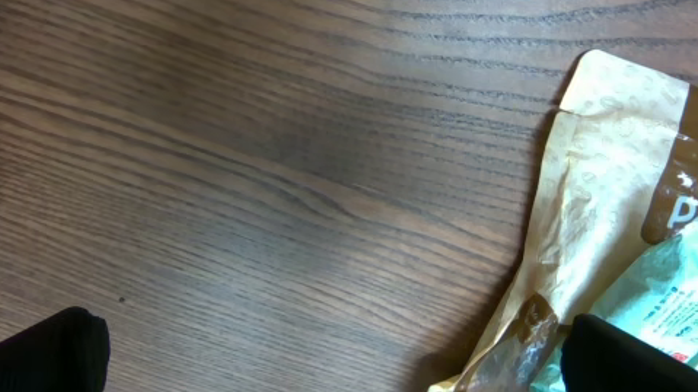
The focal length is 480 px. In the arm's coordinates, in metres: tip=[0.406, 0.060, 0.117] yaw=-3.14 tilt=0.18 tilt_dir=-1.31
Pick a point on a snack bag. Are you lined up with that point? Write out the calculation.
Snack bag: pixel (662, 159)
Where the gripper would land: (338, 168)
Gap right in the picture: about 0.130 m
Gap up in the picture: about 0.012 m
Picture right, in the arm's axes = (cos(yaw), sin(yaw)) = (cos(-3.14), sin(-3.14)) = (-1.000, -0.002)
Picture up, in the arm's axes = (-sin(yaw), cos(yaw)) = (0.002, -1.000)
Move = gap right * picture right + gap up * picture up = 0.130 * (-1.000, -0.002) + 0.012 * (0.002, -1.000) = (-0.130, -0.012) m
Goal = tip + move = (0.406, 0.060) + (-0.130, -0.012) = (0.276, 0.048) m
Length of the move = sqrt((-0.130)^2 + (-0.012)^2) = 0.131 m
Lined up (within 0.02 m)? 0.131 >= 0.02, so no
